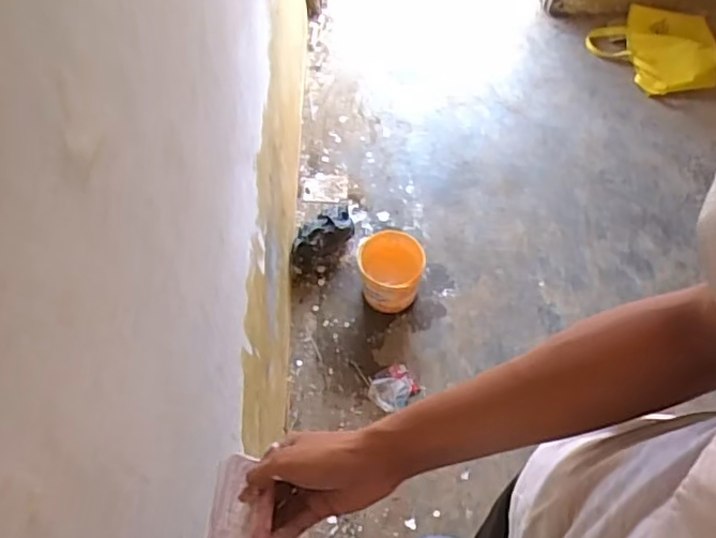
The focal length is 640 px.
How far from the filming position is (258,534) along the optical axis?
1.665ft

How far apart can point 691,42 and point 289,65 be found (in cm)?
120.3

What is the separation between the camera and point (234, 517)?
54.3 centimetres

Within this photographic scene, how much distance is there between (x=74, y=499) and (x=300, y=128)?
144.8 centimetres

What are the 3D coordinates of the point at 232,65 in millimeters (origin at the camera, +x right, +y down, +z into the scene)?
(-186, -302, 968)

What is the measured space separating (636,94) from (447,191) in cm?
65.0

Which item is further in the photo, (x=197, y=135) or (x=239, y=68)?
(x=239, y=68)

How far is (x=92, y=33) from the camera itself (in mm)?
482

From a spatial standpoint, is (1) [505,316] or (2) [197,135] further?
(1) [505,316]

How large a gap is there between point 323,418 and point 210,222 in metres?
0.735

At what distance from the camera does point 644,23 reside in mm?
1964

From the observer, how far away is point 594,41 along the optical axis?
189.3 centimetres

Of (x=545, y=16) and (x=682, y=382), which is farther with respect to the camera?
(x=545, y=16)

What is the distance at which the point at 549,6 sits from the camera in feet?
6.730

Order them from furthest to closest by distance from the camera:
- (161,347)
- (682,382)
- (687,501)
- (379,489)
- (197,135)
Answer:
(197,135)
(161,347)
(379,489)
(682,382)
(687,501)

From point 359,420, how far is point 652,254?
34.62 inches

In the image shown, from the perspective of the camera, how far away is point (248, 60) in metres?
1.070

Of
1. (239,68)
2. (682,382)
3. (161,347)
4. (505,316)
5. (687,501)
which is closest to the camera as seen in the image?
(687,501)

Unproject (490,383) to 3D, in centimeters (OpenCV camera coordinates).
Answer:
(9.9, 8.5, 47.1)

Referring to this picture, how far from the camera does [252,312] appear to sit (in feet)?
3.525

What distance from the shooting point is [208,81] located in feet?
2.731

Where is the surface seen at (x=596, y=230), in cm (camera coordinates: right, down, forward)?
(63.8, -10.1, 168.5)

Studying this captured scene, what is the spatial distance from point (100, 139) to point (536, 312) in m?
1.269
